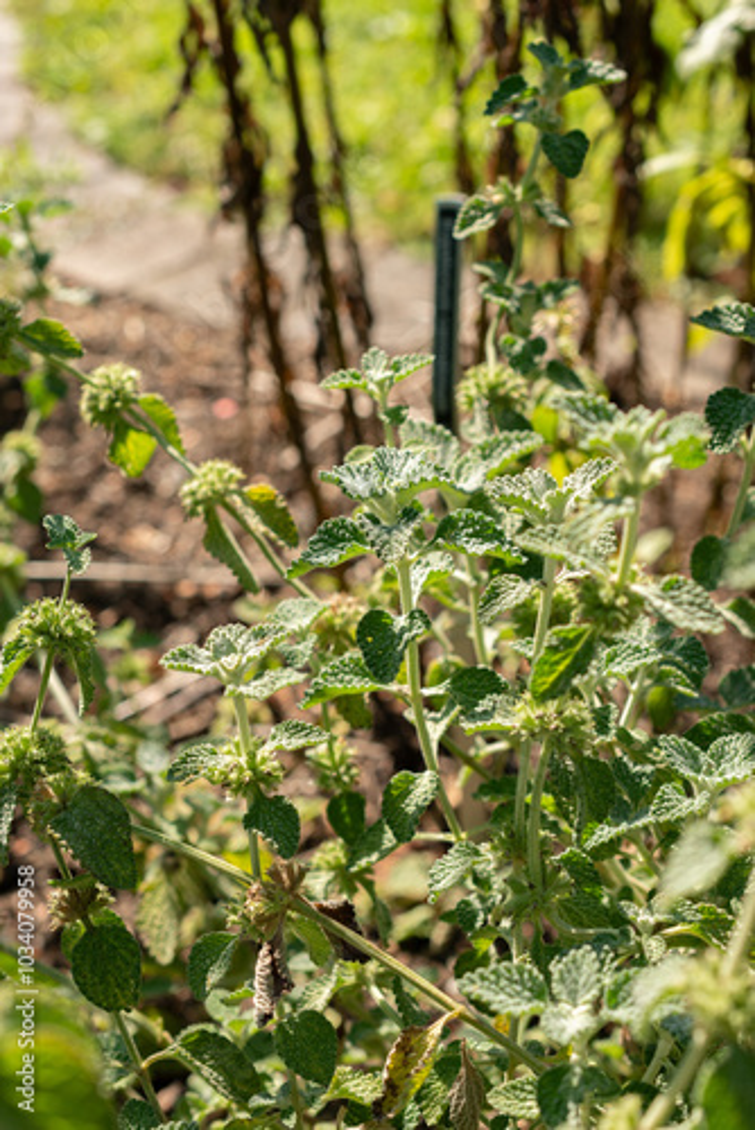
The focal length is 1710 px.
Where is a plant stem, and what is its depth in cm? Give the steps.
Position in the image: (349, 939)
Edge pixels: (132, 826), (543, 1065)
Span in the image = sqrt((543 - 132)**2 + (1065 - 826)**2) = 475 px
True span ~ 18.7 cm
Distance from the camera = focal length * true span / span in the image = 1710 * 18.7 / 475 = 67.3 cm
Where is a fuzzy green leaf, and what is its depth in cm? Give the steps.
Position in the image: (387, 475)
Edge pixels: (324, 480), (444, 473)
Span in the image = sqrt((444 - 324)**2 + (480 - 473)**2) = 120 px
True span ~ 4.6 cm
Distance from the camera = focal length * true span / span in the image = 1710 * 4.6 / 120 = 65.5 cm
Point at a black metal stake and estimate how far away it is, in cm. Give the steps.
Position in the image: (446, 313)
Edge pixels: (444, 426), (448, 197)
Span in the image = sqrt((448 - 444)**2 + (426 - 197)**2) = 229 px
True span ~ 12.6 cm
Distance from the camera = focal length * true span / span in the image = 1710 * 12.6 / 229 = 94.1 cm
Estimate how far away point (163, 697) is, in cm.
129.4
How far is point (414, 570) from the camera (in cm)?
68.2
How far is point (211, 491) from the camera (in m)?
0.792
